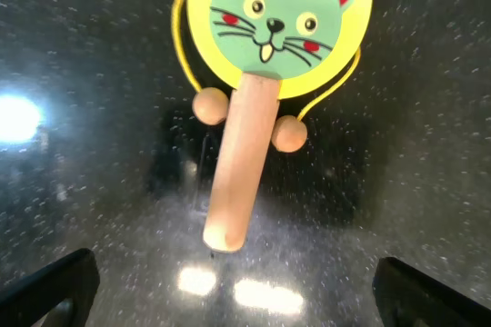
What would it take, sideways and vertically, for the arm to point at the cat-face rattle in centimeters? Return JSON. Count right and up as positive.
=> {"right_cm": 0.4, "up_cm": 4.7}
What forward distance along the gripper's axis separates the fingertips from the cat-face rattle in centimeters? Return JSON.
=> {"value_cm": 1.1}
